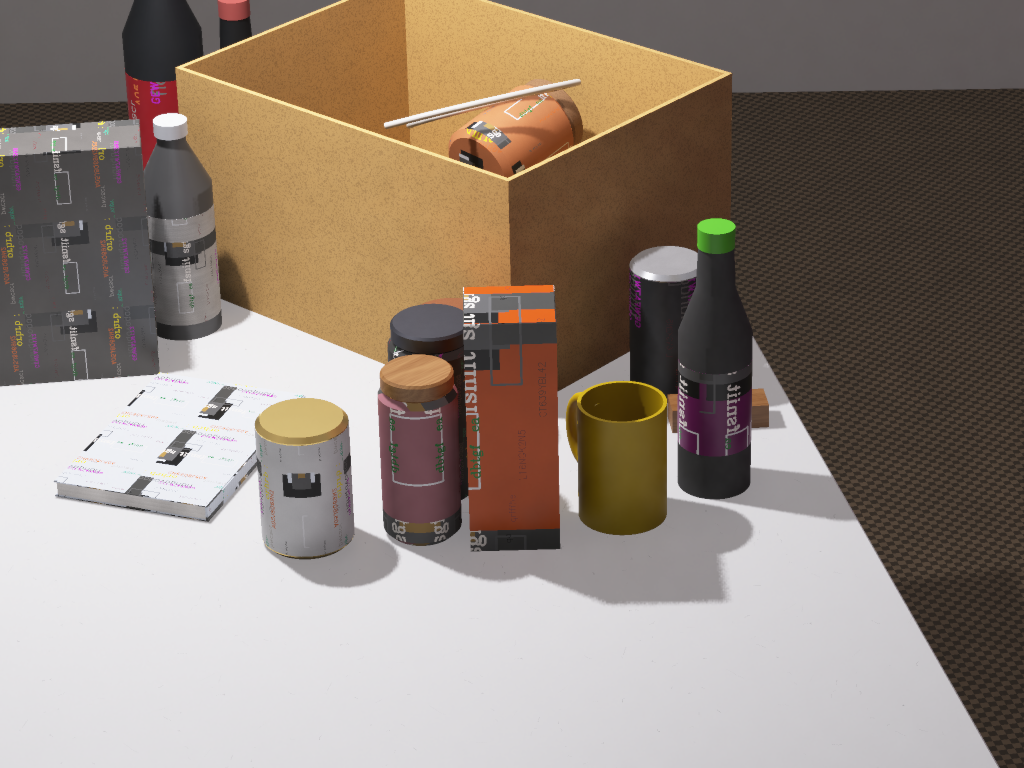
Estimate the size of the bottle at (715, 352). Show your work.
Physical span ≈ 23.6 cm
Edges: (715, 218), (715, 498)
Apparent span = 498 - 218 = 280 px
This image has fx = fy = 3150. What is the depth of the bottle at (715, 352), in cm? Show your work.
Depth = focal length · physical span / apparent span = 3150 · 23.6 / 280 = 265.5 cm
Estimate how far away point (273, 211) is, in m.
2.813
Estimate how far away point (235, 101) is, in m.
2.792
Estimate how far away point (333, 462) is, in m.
2.458
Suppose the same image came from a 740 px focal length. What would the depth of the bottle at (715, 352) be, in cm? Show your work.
Depth = focal length · physical span / apparent span = 740 · 23.6 / 280 = 62.4 cm
